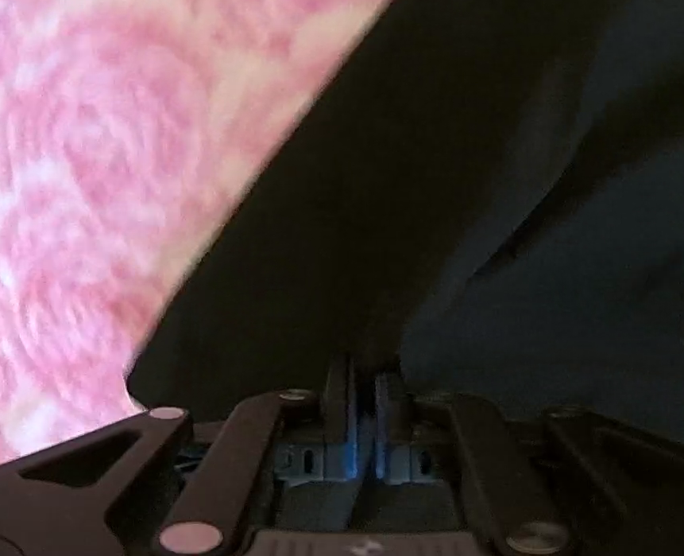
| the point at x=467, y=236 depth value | 0.181 metres. |
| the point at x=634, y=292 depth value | 0.177 metres. |
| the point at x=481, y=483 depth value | 0.075 metres. |
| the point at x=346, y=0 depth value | 0.192 metres. |
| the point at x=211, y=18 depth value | 0.214 metres. |
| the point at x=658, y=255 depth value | 0.171 metres. |
